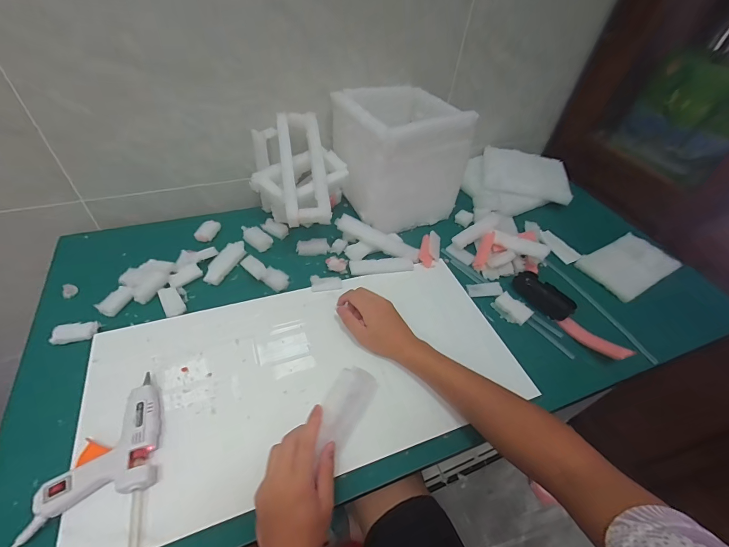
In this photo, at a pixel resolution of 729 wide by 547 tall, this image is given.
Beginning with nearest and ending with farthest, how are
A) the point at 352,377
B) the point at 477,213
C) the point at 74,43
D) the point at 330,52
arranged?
1. the point at 352,377
2. the point at 74,43
3. the point at 330,52
4. the point at 477,213

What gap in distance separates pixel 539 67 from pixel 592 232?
20.58 inches

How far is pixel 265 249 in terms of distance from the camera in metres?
0.675

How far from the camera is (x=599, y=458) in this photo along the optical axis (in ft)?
1.112

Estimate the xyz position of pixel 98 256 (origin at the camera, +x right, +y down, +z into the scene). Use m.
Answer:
(-0.487, -0.031, 0.628)

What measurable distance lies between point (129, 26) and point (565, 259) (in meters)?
0.877

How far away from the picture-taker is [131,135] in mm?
613

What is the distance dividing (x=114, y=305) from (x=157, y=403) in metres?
0.215

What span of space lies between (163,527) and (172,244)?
476mm

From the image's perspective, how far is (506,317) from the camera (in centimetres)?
60.5

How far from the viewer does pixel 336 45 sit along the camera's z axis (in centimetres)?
66.1

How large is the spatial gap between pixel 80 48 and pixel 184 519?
664 millimetres

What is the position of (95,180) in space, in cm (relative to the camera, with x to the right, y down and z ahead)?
(-50.4, -17.4, 64.1)

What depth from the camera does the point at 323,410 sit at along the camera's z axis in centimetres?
39.3

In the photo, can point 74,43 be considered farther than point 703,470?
No

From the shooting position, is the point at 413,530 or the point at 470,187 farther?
the point at 470,187

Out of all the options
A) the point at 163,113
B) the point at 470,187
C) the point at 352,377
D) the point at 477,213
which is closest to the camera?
the point at 352,377

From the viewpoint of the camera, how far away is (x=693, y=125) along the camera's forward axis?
735 mm

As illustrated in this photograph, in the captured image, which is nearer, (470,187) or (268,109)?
(268,109)

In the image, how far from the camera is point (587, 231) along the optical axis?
793 millimetres

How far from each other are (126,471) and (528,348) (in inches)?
22.25

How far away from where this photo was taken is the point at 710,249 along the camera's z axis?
893 mm

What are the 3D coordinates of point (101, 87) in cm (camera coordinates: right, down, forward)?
(-42.8, -30.1, 55.5)
